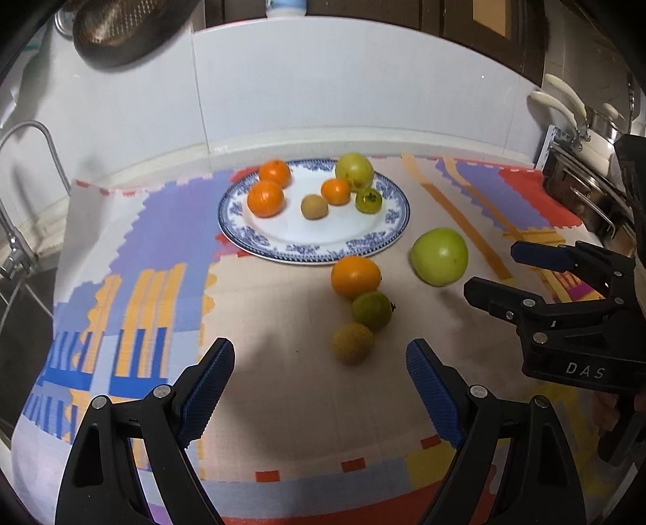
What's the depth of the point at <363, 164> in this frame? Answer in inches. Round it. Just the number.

11

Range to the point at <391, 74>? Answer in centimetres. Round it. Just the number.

27

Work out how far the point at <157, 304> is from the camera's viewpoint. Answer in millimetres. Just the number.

188

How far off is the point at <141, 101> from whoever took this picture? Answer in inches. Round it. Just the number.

9

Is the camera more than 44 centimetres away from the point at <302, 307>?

No.

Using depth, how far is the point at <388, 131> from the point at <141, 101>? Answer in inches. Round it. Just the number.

16

